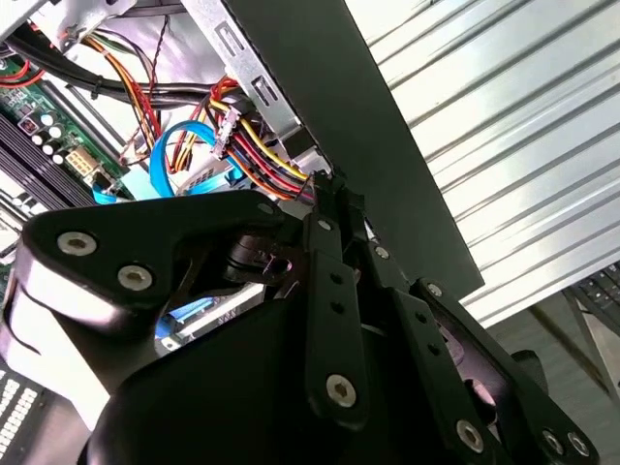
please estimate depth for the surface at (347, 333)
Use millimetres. 76mm
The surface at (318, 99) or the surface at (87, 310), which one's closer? the surface at (87, 310)
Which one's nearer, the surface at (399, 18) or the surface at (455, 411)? the surface at (455, 411)
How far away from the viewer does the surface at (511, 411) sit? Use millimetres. 87mm
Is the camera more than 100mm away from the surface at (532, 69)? yep
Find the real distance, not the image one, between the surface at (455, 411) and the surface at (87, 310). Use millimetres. 68mm
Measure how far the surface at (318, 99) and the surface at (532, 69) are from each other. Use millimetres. 278mm
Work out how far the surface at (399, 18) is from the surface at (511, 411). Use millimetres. 300mm
